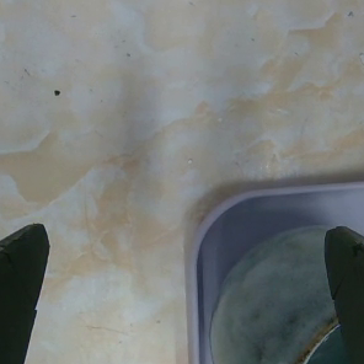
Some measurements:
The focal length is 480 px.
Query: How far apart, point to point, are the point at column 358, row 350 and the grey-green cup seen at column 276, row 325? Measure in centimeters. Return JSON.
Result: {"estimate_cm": 5.0}
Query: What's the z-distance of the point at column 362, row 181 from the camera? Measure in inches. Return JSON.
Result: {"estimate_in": 9.8}
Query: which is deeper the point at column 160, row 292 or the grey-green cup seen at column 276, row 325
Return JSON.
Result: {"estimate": "point at column 160, row 292"}
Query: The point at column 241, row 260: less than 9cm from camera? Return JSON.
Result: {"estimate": false}
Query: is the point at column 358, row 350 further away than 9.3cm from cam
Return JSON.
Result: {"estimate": true}
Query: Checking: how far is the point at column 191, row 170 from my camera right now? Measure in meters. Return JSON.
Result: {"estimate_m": 0.231}
